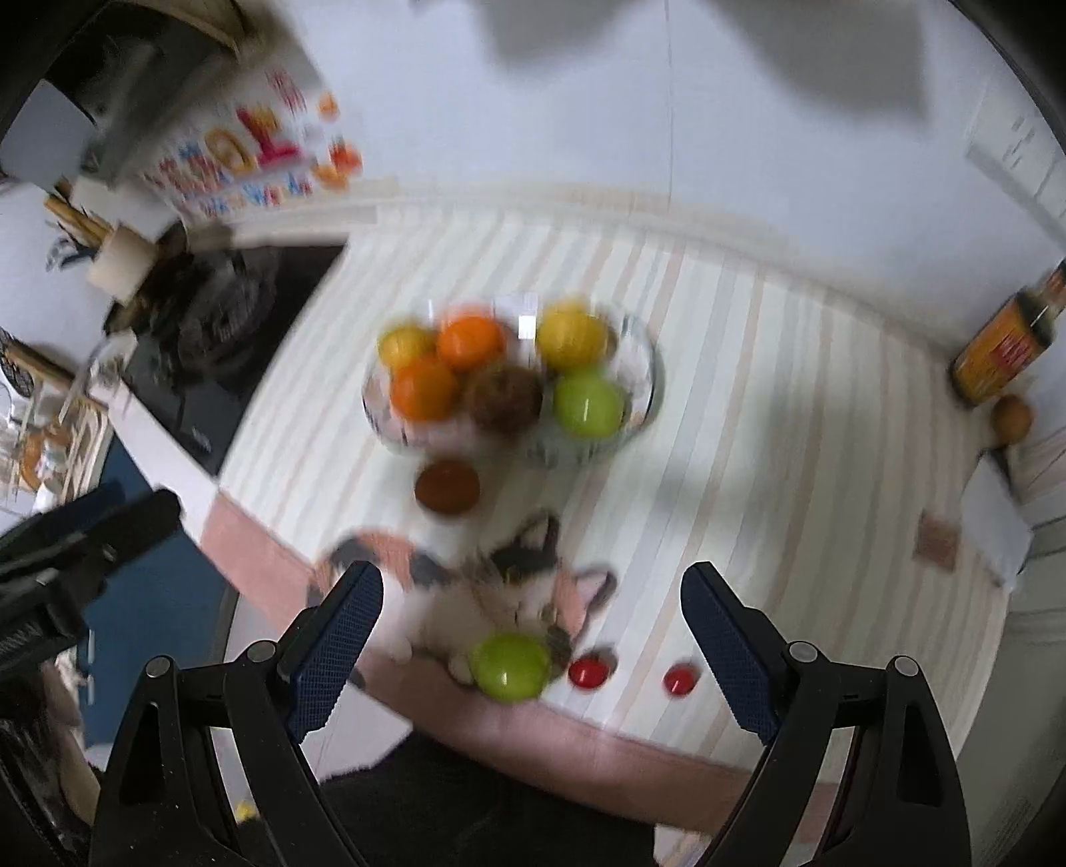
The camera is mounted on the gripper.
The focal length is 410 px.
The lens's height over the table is 0.338 m.
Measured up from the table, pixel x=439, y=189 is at 0.040 m.
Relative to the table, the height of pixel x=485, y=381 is 0.064 m.
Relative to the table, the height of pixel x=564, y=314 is 0.066 m.
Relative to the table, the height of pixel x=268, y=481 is 0.000 m.
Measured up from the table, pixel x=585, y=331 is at 0.060 m.
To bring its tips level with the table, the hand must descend 0.206 m.
